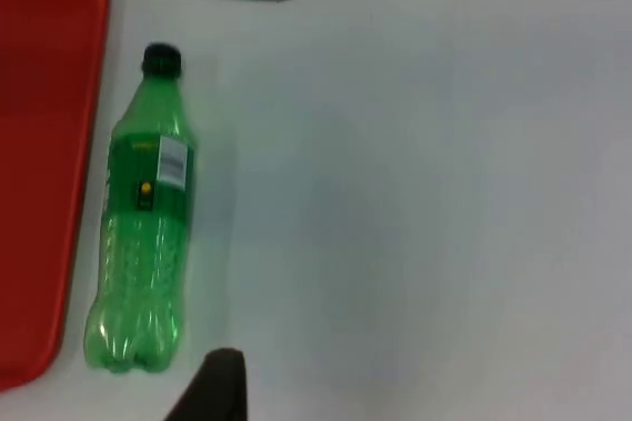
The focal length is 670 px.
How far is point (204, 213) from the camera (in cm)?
50.8
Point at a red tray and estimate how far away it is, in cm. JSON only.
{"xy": [13, 7], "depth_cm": 57.8}
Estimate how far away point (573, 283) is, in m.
0.481
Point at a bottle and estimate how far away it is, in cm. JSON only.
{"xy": [134, 323], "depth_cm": 43.4}
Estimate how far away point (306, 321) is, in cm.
47.6
